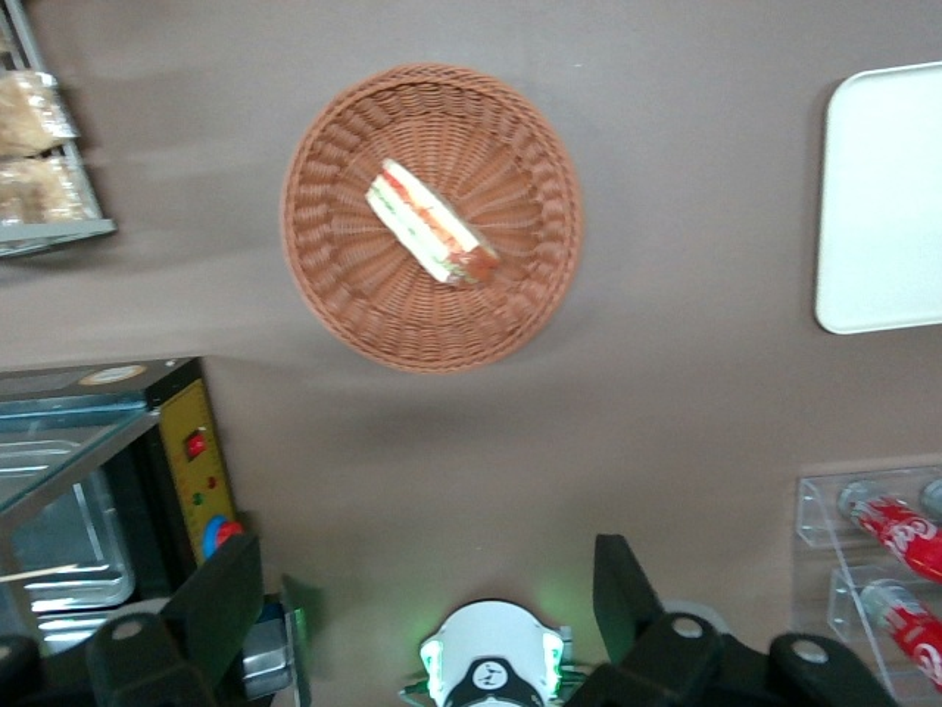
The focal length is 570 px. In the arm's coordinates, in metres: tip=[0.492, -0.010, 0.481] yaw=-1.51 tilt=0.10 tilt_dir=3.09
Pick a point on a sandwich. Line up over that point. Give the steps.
Sandwich: at (431, 224)
Spot straight below the gripper: (466, 293)
Offset right in the picture ≈ -0.028 m
Offset up in the picture ≈ 0.075 m
Picture right, in the arm's axes = (cos(yaw), sin(yaw)) = (cos(-1.51), sin(-1.51)) = (0.061, -0.998)
Picture up, in the arm's axes = (-sin(yaw), cos(yaw)) = (0.998, 0.061)
Move = offset right × picture right + offset up × picture up = -0.028 × (0.061, -0.998) + 0.075 × (0.998, 0.061) = (0.073, 0.033) m
New position = tip + move = (0.492, -0.010) + (0.073, 0.033) = (0.565, 0.023) m
Length of the move = √(0.073² + 0.033²) = 0.080 m
Lined up already (within 0.02 m)? 0.080 ≥ 0.02, so no
